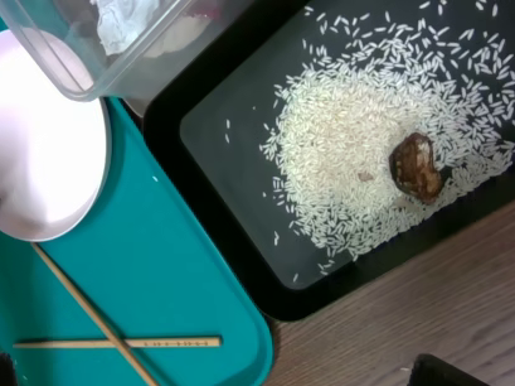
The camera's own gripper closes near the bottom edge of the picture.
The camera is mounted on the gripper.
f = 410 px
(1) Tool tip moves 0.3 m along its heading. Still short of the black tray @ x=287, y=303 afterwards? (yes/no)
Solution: no
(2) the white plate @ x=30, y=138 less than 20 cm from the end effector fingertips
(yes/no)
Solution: no
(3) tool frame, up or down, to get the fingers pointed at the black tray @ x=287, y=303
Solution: The gripper should go down.
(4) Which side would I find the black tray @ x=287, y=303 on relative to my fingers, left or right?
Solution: The answer is right.
